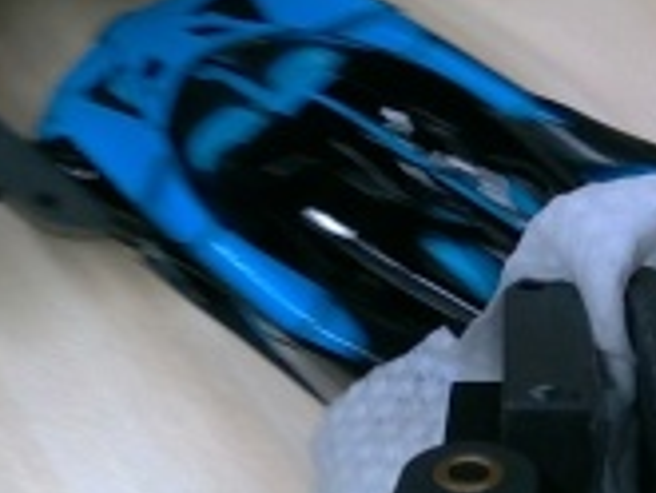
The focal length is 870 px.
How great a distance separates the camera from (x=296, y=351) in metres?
0.142

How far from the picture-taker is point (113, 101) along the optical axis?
0.170 metres

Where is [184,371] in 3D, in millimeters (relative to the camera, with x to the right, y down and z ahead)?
(-24, 22, 162)

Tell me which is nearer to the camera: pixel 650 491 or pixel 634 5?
pixel 650 491

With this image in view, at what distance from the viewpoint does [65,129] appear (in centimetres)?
16.6

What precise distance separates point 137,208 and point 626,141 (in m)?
0.083

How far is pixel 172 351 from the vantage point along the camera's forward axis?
0.540 ft

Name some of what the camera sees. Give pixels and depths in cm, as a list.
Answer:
- white wipe [586,244]: 9.2 cm

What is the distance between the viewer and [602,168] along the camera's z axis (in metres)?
0.135

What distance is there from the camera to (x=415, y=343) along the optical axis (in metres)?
0.113

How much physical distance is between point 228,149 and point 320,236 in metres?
0.027

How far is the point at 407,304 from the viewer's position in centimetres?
13.1

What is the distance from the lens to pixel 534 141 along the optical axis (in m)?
0.142

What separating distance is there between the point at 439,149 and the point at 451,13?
0.068 m

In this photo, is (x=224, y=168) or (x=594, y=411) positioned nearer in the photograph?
(x=594, y=411)

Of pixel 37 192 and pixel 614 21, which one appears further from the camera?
pixel 614 21

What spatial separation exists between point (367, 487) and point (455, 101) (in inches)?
2.96

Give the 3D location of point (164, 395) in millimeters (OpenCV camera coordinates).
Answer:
(-27, 26, 160)
